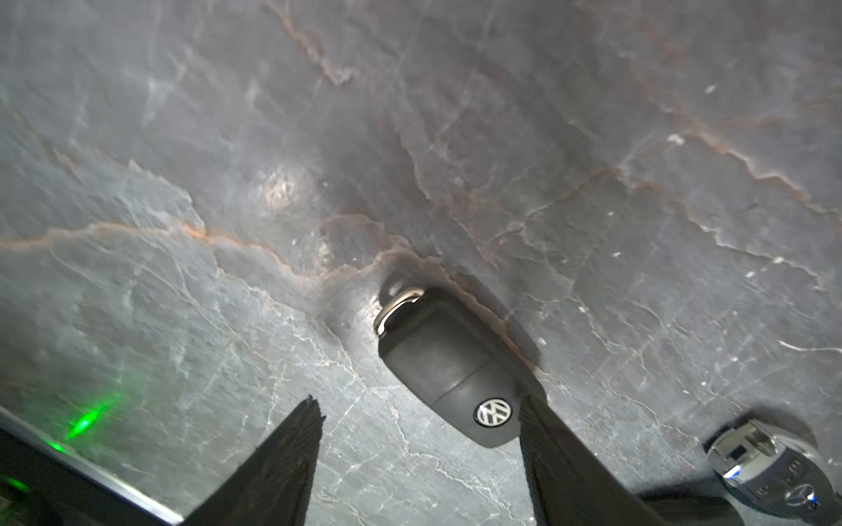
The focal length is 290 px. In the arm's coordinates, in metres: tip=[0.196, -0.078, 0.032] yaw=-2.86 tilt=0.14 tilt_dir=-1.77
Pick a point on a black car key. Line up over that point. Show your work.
Black car key: at (449, 364)
Where the gripper would land: (418, 398)
Offset right in the picture ≈ 0.010 m
Offset up in the picture ≈ 0.014 m
Picture right, in the arm's axes = (cos(yaw), sin(yaw)) = (cos(-2.86), sin(-2.86)) = (-0.961, -0.278)
Picture up, in the arm's axes = (-sin(yaw), cos(yaw)) = (0.278, -0.961)
Move = offset right × picture right + offset up × picture up = 0.010 × (-0.961, -0.278) + 0.014 × (0.278, -0.961) = (-0.006, -0.016) m
New position = tip + move = (0.196, -0.078) + (-0.006, -0.016) = (0.190, -0.094) m
Length of the move = √((-0.006)² + (-0.016)²) = 0.017 m
Lined up before the move (within 0.02 m)? 0.017 < 0.02, so yes
